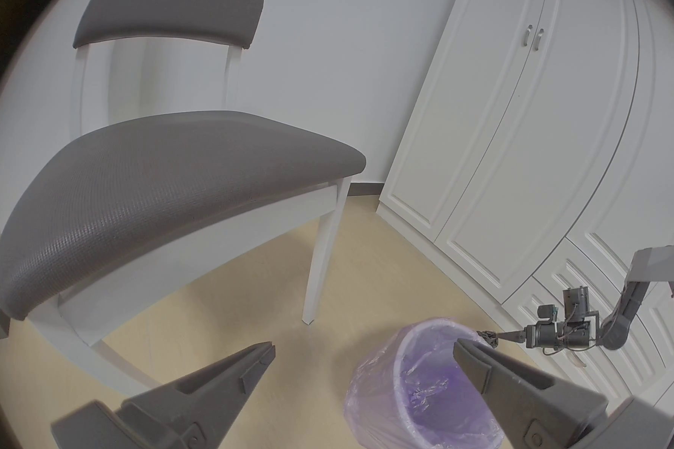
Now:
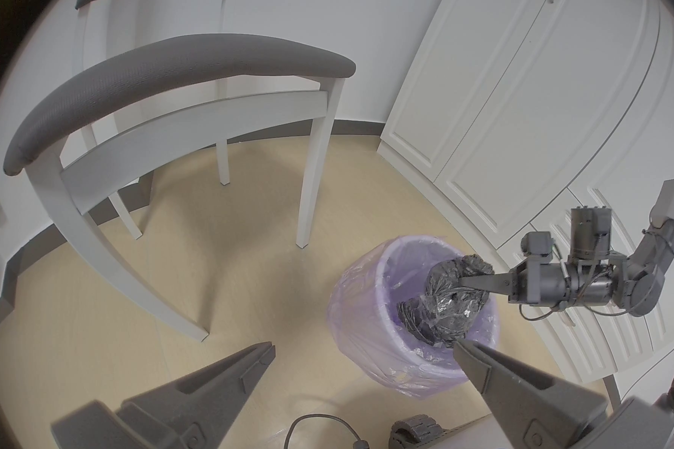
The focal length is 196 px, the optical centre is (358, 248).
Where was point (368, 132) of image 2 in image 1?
[367, 192]
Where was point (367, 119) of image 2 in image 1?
[366, 180]
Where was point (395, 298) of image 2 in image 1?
[408, 381]
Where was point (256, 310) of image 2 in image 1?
[264, 392]
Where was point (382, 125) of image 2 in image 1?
[380, 186]
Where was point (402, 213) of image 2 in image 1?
[406, 277]
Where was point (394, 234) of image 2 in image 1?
[400, 301]
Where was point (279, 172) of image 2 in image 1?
[282, 239]
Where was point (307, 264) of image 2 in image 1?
[314, 341]
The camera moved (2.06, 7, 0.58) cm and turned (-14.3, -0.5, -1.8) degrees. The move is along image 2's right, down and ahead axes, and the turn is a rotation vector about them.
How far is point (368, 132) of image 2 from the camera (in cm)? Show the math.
In image 1: (367, 192)
Lens distortion: too large to triangulate
Estimated depth ≈ 111.5 cm
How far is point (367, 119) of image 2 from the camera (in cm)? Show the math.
In image 1: (366, 180)
Lens distortion: too large to triangulate
Estimated depth ≈ 103.3 cm
